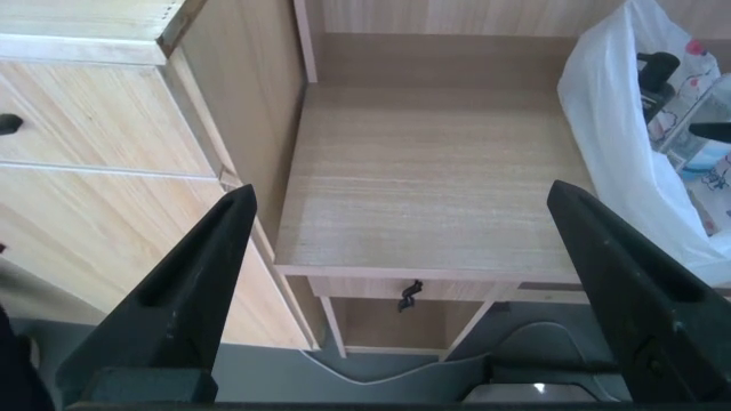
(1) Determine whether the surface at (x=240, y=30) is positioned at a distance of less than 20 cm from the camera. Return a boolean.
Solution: False
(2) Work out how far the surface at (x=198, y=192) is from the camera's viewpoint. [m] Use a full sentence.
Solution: The distance from the camera to the surface at (x=198, y=192) is 0.386 m.
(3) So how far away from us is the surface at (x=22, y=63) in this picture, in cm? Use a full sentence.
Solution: The surface at (x=22, y=63) appears at a camera distance of 27.0 cm.
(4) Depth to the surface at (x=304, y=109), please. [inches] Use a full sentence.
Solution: The camera sees the surface at (x=304, y=109) at a depth of 22.2 in.
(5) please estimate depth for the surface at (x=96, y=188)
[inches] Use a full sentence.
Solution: From where the picture was taken, the surface at (x=96, y=188) is about 15.8 in away.
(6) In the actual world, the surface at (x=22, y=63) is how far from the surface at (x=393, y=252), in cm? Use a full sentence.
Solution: The distance from the surface at (x=22, y=63) to the surface at (x=393, y=252) is 35.9 cm.
